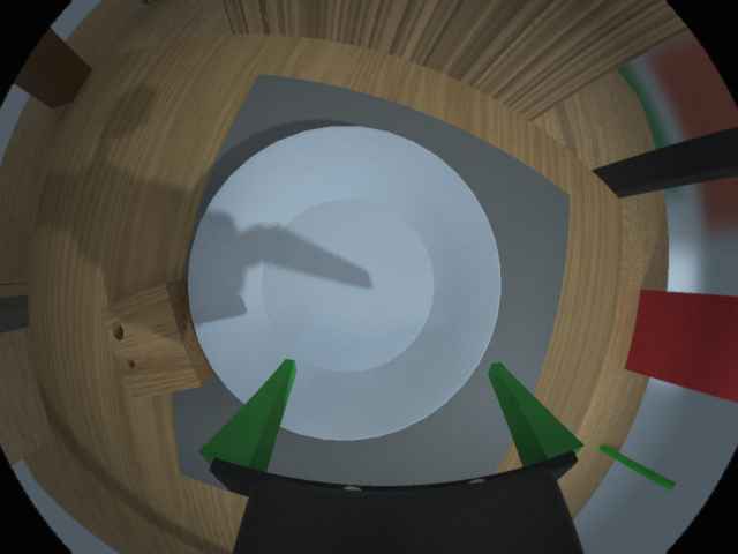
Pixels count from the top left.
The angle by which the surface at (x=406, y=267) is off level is 0 deg.
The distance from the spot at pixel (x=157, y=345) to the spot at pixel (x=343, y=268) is 5 inches.
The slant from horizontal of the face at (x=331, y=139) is 30 deg.
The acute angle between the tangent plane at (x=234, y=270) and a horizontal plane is 28 deg.
